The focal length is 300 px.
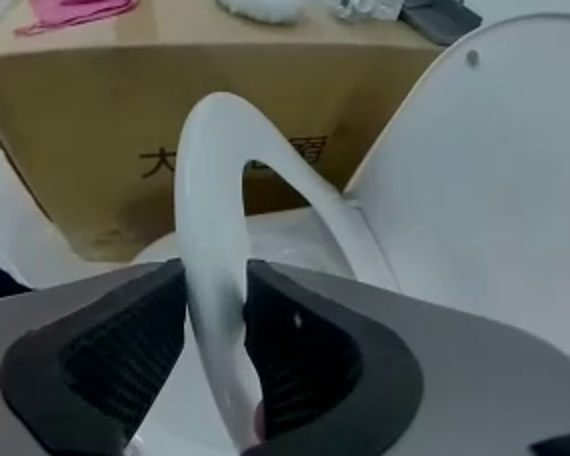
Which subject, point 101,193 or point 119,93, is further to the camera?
point 101,193

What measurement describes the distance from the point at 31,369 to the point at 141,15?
0.445 meters

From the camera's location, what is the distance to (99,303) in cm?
7.9

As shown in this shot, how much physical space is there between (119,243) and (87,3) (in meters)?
0.548

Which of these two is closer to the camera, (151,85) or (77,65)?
(77,65)

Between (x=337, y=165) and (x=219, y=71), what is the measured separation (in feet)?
1.152

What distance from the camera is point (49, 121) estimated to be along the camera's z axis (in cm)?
31.8

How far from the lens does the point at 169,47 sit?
287 mm

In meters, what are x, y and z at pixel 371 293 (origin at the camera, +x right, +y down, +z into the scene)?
(0.026, 0.020, 0.098)

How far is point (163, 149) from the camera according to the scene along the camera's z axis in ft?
1.449

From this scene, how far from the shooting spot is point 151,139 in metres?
0.413

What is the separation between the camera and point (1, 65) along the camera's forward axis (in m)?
0.218

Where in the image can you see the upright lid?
[559, 189]

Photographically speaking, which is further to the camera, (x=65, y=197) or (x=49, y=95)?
(x=65, y=197)

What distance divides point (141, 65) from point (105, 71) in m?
0.047

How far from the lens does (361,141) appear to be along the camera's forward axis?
582 millimetres

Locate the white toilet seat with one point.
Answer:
[211,189]

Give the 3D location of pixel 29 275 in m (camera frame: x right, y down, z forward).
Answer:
(-0.674, 0.185, 0.679)

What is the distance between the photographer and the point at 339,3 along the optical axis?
430mm
